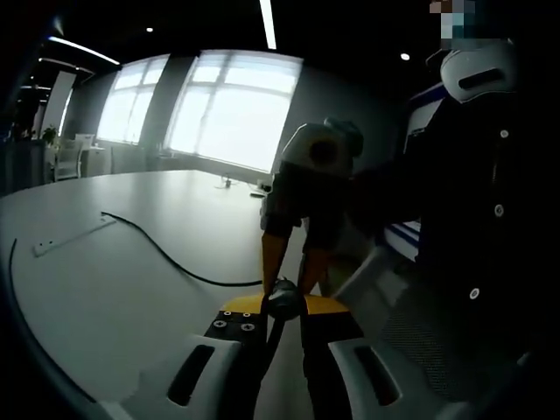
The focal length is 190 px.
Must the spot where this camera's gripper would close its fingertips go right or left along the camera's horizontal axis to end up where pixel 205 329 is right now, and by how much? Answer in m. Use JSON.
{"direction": "left", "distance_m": 0.112}

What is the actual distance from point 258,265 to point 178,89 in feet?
10.50

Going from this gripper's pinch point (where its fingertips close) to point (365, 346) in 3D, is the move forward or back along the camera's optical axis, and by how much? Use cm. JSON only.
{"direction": "back", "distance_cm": 6.1}

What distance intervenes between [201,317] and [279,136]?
7.848ft

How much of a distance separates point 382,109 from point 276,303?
2839mm

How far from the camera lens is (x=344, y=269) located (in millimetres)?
2303

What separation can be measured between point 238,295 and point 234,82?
9.372ft

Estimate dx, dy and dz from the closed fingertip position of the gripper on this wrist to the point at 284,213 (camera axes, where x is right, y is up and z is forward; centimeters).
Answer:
(-0.1, 5.6, 5.6)

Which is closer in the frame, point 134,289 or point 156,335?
point 156,335

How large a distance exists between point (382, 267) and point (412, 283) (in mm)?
71

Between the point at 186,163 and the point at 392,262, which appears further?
the point at 186,163

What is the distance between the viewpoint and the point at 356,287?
12.17 inches

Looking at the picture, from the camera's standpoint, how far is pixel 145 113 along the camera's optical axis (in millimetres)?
2300

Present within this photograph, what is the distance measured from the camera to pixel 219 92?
7.329ft

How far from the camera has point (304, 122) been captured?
220.1 centimetres

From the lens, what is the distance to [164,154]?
241.0 centimetres

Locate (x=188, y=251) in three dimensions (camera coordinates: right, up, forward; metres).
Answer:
(-0.219, -0.093, 0.387)

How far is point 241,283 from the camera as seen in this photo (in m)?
0.34

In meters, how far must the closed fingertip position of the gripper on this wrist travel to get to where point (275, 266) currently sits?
0.03

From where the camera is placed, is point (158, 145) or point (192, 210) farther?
point (158, 145)

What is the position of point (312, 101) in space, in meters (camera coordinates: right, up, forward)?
(0.405, 1.454, 2.129)

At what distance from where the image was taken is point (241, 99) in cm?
224.1

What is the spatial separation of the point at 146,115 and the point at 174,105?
2.198 feet

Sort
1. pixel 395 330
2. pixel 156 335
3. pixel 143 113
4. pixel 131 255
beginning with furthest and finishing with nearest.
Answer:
pixel 143 113
pixel 131 255
pixel 395 330
pixel 156 335

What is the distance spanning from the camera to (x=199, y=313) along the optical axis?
23.0 centimetres

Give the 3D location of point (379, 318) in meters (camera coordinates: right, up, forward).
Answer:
(0.160, -0.177, 0.237)

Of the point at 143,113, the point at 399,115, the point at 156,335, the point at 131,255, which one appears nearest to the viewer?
the point at 156,335
